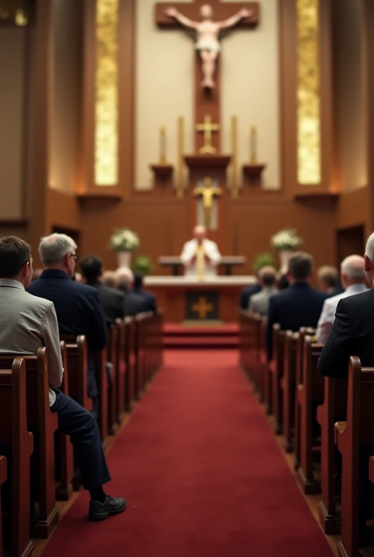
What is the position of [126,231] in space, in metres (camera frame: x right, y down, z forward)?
(-1.13, -0.89, 11.20)

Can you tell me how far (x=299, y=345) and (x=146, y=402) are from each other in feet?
8.01

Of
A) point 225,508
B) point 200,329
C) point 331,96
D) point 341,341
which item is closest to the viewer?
point 341,341

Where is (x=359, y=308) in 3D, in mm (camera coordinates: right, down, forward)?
(610, 105, 2096)

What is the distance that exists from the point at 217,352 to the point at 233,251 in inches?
144

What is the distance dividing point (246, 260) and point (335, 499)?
30.2 ft

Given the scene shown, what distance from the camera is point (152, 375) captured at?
22.1 ft

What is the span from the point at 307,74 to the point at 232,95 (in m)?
1.56

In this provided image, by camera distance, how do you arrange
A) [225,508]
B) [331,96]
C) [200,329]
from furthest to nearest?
1. [331,96]
2. [200,329]
3. [225,508]

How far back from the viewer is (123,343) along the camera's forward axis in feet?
15.9

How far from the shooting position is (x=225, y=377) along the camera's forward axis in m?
6.63

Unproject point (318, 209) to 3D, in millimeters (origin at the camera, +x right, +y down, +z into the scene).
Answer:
(2631, -1378, 11891)

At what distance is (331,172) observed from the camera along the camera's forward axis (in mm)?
11844

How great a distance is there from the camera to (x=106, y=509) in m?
2.71

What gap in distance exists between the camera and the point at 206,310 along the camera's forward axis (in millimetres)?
9609

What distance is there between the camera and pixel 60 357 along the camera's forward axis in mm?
2469

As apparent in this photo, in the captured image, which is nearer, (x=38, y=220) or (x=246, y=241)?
(x=38, y=220)

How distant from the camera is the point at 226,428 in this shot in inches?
174

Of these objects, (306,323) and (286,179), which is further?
(286,179)

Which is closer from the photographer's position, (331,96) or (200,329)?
(200,329)

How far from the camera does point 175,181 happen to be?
12148 millimetres

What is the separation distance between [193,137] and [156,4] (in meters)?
2.86

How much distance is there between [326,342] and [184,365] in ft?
17.6
